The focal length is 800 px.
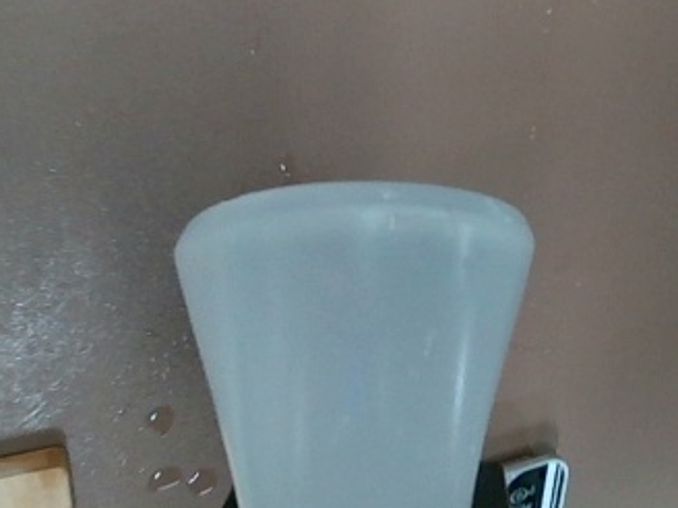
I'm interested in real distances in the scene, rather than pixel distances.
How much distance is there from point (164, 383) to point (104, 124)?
5.43 inches

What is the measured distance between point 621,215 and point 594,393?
0.137 meters

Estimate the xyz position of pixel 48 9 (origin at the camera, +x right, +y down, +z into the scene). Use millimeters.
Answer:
(-111, -94, 314)

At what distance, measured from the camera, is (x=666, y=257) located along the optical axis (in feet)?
1.646

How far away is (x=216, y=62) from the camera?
346 mm

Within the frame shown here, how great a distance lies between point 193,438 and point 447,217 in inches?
13.13

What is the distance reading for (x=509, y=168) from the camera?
42.6cm

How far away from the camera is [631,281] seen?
19.76 inches

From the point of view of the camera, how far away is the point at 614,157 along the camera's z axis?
1.472ft

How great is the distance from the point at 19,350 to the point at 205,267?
26.7cm

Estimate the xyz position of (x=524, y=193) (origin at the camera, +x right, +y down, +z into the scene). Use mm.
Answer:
(103, -34, 438)

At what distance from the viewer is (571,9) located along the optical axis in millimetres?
393

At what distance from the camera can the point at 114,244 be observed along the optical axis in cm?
37.0

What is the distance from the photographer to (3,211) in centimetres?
34.6

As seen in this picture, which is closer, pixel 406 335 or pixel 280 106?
pixel 406 335

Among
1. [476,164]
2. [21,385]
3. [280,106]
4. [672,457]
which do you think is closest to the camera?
[280,106]

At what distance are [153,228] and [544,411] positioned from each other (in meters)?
0.294

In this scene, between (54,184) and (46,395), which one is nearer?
(54,184)

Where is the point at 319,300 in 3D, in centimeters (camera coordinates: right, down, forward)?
(-0.3, 0.8, 13.4)

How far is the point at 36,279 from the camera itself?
14.40 inches

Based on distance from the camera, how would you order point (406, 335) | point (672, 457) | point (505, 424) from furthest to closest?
point (672, 457)
point (505, 424)
point (406, 335)

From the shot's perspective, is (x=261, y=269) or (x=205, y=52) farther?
(x=205, y=52)

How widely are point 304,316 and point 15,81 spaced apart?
9.36 inches
